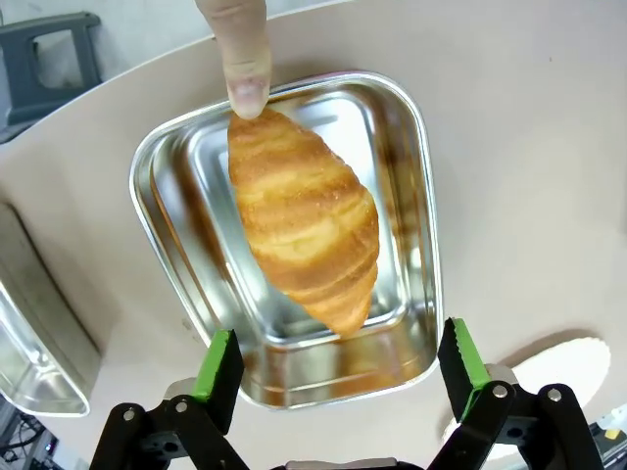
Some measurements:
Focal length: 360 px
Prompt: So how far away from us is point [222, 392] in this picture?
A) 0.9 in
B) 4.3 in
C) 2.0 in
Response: B

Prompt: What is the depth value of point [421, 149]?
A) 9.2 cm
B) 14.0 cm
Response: B

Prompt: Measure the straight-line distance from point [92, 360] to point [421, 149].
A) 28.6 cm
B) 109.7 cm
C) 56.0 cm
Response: A

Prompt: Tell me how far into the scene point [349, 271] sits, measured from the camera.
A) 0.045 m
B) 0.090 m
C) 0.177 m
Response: C

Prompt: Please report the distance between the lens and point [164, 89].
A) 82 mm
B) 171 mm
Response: B

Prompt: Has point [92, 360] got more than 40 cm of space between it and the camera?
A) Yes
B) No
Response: B

